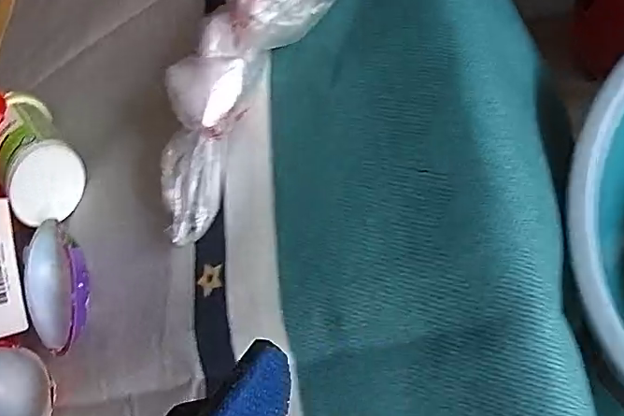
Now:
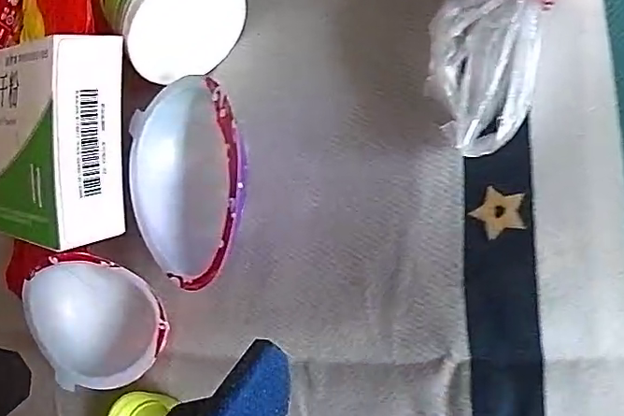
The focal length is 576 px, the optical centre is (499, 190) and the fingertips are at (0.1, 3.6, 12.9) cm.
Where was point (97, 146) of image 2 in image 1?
[1, 271]
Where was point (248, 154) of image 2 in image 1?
[89, 265]
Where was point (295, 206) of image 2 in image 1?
[119, 294]
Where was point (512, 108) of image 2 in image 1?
[203, 209]
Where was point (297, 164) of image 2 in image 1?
[116, 267]
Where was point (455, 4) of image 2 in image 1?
[171, 146]
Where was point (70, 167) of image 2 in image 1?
out of view
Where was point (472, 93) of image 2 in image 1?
[184, 203]
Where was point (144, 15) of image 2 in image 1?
[16, 183]
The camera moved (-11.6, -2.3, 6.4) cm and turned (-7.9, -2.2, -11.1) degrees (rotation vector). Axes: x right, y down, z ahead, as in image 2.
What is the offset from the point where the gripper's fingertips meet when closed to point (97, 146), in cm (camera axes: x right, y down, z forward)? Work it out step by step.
In image 1: (1, 271)
Lens distortion: too large to triangulate
Depth ≈ 16.1 cm
Right of the camera ≈ -13.7 cm
Down from the camera ≈ -1.5 cm
From the fingertips = (right, down, depth) − fingertips = (-13.7, -1.5, 16.1) − (0.1, 3.6, 12.9) = (-13.8, -5.1, 3.2) cm
Between the fingers? no
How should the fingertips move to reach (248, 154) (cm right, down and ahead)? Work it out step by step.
In image 1: (89, 265)
Lens distortion: too large to triangulate
Depth ≈ 19.1 cm
Right of the camera ≈ -8.9 cm
Down from the camera ≈ -1.3 cm
From the fingertips = (right, down, depth) − fingertips = (-8.9, -1.3, 19.1) − (0.1, 3.6, 12.9) = (-9.0, -4.9, 6.2) cm
Between the fingers? no
